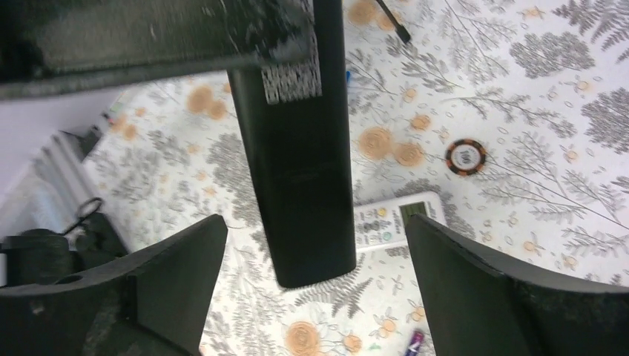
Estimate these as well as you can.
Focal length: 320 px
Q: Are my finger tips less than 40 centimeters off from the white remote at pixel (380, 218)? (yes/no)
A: Yes
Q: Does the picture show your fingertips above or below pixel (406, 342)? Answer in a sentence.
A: In the picture, the fingertips are above pixel (406, 342).
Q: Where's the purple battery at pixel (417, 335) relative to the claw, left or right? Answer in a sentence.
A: With respect to the fingers, the purple battery at pixel (417, 335) is located on the right.
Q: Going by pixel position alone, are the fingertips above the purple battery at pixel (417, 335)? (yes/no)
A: Yes.
